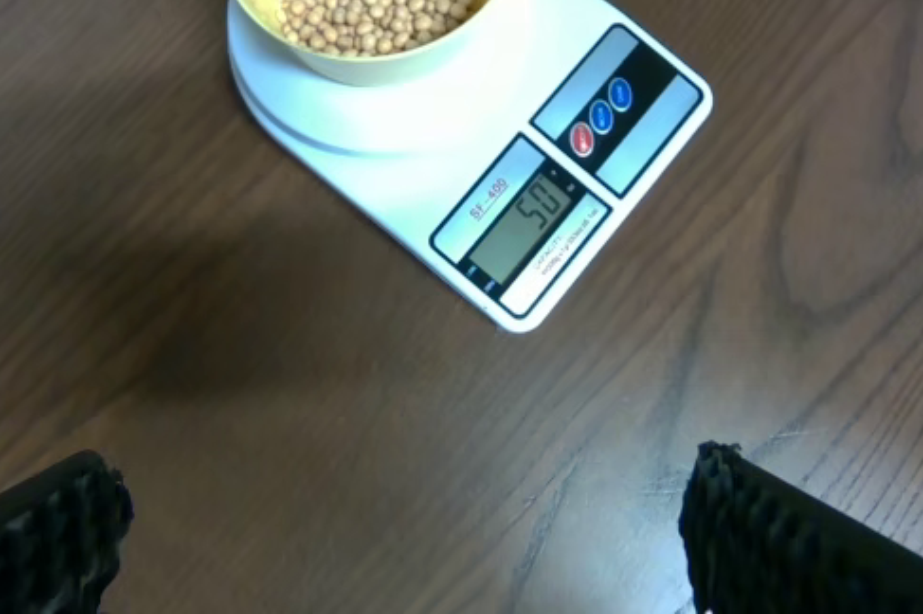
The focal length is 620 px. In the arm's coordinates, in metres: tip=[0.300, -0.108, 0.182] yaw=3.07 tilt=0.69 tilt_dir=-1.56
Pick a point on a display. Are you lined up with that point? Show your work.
Display: pixel (537, 209)
Where the gripper would land if lowered vertically: (430, 443)
Error right in the picture ≈ 0.048 m
Error up in the picture ≈ 0.104 m
Picture right, in the arm's axes = (cos(yaw), sin(yaw)) = (cos(3.07), sin(3.07)) = (-0.997, 0.072)
Picture up, in the arm's axes = (-sin(yaw), cos(yaw)) = (-0.072, -0.997)
Move = error right · picture right + error up · picture up = 0.048 · (-0.997, 0.072) + 0.104 · (-0.072, -0.997) = (-0.055, -0.100) m
Target = tip + move = (0.300, -0.108) + (-0.055, -0.100) = (0.245, -0.208) m
Distance to move = √((-0.055)² + (-0.100)²) = 0.114 m
Lined up (within 0.02 m)? 0.114 ≥ 0.02, so no
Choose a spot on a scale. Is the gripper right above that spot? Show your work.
Scale: pixel (499, 158)
Where the gripper would land if lowered vertically: (430, 443)
Error right in the picture ≈ 0.031 m
Error up in the picture ≈ 0.127 m
Picture right, in the arm's axes = (cos(yaw), sin(yaw)) = (cos(3.07), sin(3.07)) = (-0.997, 0.072)
Picture up, in the arm's axes = (-sin(yaw), cos(yaw)) = (-0.072, -0.997)
Move = error right · picture right + error up · picture up = 0.031 · (-0.997, 0.072) + 0.127 · (-0.072, -0.997) = (-0.040, -0.124) m
Target = tip + move = (0.300, -0.108) + (-0.040, -0.124) = (0.260, -0.232) m
Distance to move = √((-0.040)² + (-0.124)²) = 0.130 m
Lined up (within 0.02 m)? 0.130 ≥ 0.02, so no
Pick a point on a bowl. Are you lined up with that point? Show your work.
Bowl: pixel (368, 67)
Where the gripper would land if lowered vertically: (430, 443)
Error right in the picture ≈ -0.022 m
Error up in the picture ≈ 0.141 m
Picture right, in the arm's axes = (cos(yaw), sin(yaw)) = (cos(3.07), sin(3.07)) = (-0.997, 0.072)
Picture up, in the arm's axes = (-sin(yaw), cos(yaw)) = (-0.072, -0.997)
Move = error right · picture right + error up · picture up = -0.022 · (-0.997, 0.072) + 0.141 · (-0.072, -0.997) = (0.012, -0.142) m
Target = tip + move = (0.300, -0.108) + (0.012, -0.142) = (0.312, -0.250) m
Distance to move = √(0.012² + (-0.142)²) = 0.143 m
Lined up (within 0.02 m)? 0.143 ≥ 0.02, so no
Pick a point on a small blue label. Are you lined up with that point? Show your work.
Small blue label: pixel (620, 90)
Where the gripper would land if lowered vertically: (430, 443)
Error right in the picture ≈ 0.089 m
Error up in the picture ≈ 0.161 m
Picture right, in the arm's axes = (cos(yaw), sin(yaw)) = (cos(3.07), sin(3.07)) = (-0.997, 0.072)
Picture up, in the arm's axes = (-sin(yaw), cos(yaw)) = (-0.072, -0.997)
Move = error right · picture right + error up · picture up = 0.089 · (-0.997, 0.072) + 0.161 · (-0.072, -0.997) = (-0.100, -0.154) m
Target = tip + move = (0.300, -0.108) + (-0.100, -0.154) = (0.200, -0.262) m
Distance to move = √((-0.100)² + (-0.154)²) = 0.184 m
Lined up (within 0.02 m)? 0.184 ≥ 0.02, so no
